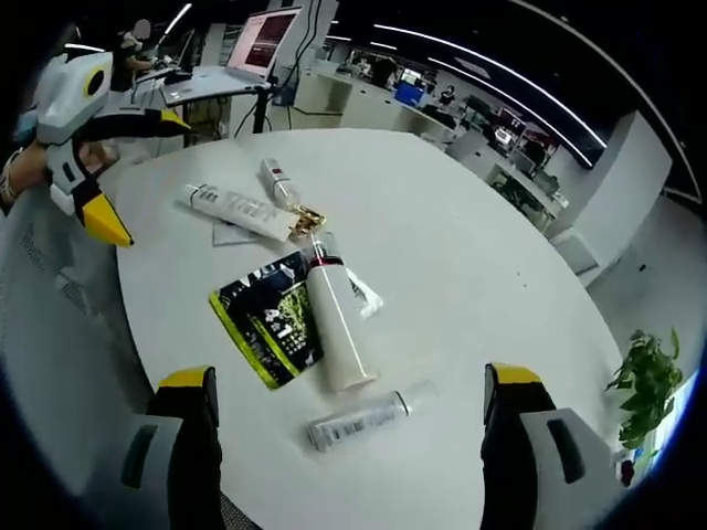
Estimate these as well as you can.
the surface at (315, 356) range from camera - 0.21 meters
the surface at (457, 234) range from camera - 0.45 meters
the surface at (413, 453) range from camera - 0.17 meters
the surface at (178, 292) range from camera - 0.20 meters
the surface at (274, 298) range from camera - 0.23 meters
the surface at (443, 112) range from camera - 2.00 meters
